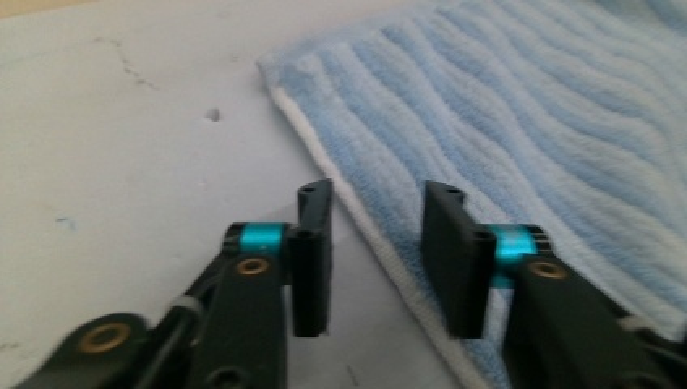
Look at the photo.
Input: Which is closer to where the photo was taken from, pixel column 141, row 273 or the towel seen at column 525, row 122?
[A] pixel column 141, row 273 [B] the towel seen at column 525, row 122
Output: A
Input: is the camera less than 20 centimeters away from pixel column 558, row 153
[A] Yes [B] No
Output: A
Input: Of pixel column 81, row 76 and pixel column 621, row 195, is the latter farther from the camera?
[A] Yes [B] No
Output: B
